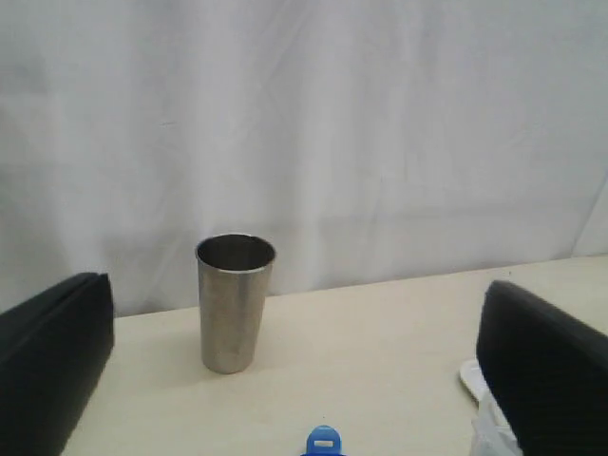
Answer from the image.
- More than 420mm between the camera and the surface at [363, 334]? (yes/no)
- yes
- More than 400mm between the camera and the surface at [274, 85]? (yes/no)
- yes
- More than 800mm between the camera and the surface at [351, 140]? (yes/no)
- no
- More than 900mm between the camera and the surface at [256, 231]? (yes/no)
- no
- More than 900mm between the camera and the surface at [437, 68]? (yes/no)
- no
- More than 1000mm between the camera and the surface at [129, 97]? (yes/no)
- no
